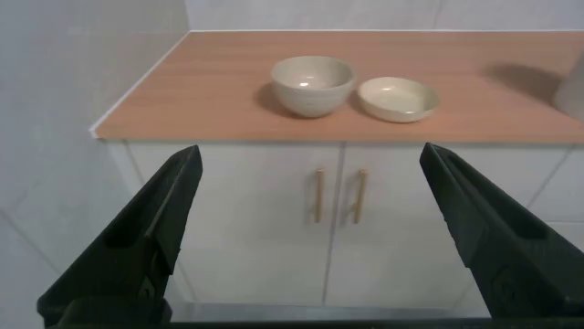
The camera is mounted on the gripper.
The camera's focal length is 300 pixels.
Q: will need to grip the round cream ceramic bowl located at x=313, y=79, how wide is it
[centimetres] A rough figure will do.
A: A grasp on the round cream ceramic bowl located at x=313, y=79 requires a jaw opening of about 12 cm.
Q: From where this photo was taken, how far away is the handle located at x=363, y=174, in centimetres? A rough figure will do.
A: In camera coordinates, the handle located at x=363, y=174 has a depth of 52 cm.
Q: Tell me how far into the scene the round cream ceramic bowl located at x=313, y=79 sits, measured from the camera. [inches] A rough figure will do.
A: From the lens, the round cream ceramic bowl located at x=313, y=79 is about 21 in away.
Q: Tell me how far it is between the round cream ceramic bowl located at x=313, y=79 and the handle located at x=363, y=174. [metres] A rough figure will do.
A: The straight-line distance between the round cream ceramic bowl located at x=313, y=79 and the handle located at x=363, y=174 is 0.19 m.
